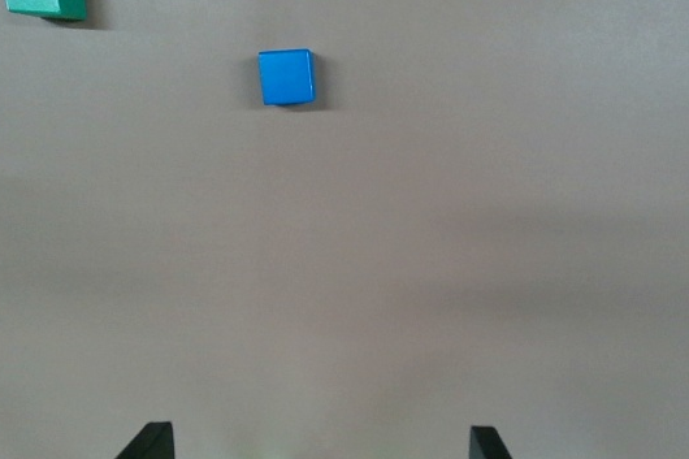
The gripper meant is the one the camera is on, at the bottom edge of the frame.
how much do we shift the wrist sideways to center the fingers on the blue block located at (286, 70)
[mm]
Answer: left: 58
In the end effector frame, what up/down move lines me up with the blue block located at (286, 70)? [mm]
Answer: up: 199
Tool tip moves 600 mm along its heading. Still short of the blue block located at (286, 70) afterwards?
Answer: no
